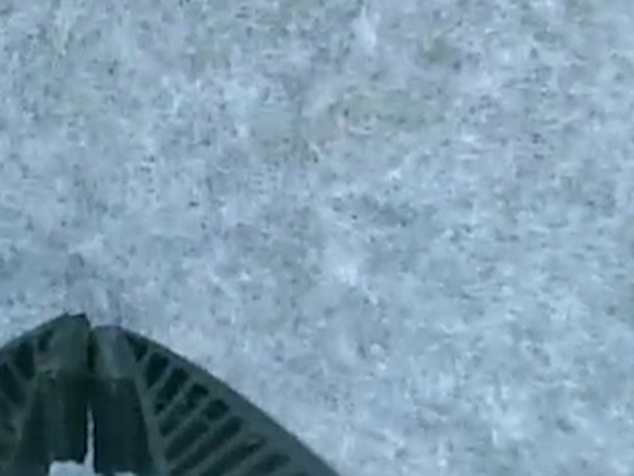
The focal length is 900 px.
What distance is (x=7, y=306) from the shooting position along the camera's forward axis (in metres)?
0.155

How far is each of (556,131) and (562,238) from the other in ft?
0.062

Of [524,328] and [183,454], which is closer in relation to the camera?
[183,454]

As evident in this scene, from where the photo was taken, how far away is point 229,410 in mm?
108

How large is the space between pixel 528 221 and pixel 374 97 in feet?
0.113

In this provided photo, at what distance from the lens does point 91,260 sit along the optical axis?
0.516ft

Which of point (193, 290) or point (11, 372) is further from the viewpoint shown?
point (193, 290)

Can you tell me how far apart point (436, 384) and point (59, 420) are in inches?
2.82

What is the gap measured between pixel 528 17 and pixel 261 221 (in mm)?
61

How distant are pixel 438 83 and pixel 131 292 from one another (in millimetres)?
66

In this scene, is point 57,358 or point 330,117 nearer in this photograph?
point 57,358

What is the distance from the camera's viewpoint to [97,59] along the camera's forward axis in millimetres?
160

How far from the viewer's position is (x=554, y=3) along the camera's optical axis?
0.547ft

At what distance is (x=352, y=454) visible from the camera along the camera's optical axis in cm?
15.9

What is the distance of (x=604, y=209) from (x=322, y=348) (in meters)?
0.055

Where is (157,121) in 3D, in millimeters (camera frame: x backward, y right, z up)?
(-160, -29, 21)

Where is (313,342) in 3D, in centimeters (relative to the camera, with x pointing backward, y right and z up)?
(-16.0, -0.1, -1.8)

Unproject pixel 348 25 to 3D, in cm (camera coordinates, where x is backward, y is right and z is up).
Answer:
(-16.5, 0.6, 3.9)

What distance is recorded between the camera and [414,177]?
0.164 metres

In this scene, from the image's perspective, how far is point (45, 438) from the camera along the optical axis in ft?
0.366

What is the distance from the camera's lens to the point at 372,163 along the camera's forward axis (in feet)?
0.536
